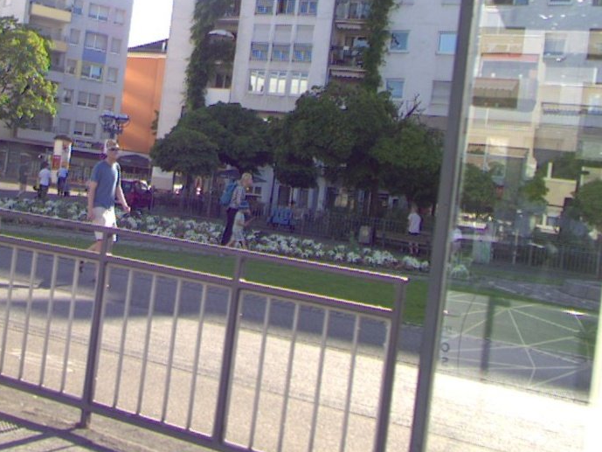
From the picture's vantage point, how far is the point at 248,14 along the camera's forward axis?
55.6 metres

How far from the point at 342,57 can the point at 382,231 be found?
976 inches

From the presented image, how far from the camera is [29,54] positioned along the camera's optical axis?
2614 inches

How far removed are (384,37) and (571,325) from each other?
40733 mm

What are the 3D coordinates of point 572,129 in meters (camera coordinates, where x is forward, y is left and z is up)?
(50.42, -14.19, 5.07)

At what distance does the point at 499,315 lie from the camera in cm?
1429

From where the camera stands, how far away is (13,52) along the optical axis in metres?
65.1

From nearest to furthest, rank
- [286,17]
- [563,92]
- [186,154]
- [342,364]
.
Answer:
[342,364] → [186,154] → [563,92] → [286,17]

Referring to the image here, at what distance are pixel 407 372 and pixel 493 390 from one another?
76 cm

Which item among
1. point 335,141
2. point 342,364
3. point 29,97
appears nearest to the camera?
point 342,364

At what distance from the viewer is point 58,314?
8454mm

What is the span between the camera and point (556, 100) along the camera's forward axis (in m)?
50.8

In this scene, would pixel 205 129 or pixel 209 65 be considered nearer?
pixel 205 129

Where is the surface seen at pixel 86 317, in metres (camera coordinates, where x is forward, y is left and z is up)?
(8.59, 2.18, -0.91)

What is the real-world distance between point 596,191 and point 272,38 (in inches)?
1111

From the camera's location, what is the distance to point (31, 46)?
6676 centimetres

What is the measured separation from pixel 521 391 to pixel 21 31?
228 ft

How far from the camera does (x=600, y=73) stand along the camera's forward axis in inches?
1968

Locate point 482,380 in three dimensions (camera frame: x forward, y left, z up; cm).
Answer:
(913, -171, -144)

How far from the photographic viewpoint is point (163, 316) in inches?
397

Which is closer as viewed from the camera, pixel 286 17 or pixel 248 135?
pixel 248 135

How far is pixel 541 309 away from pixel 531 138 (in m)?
36.7

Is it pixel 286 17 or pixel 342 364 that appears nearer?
pixel 342 364
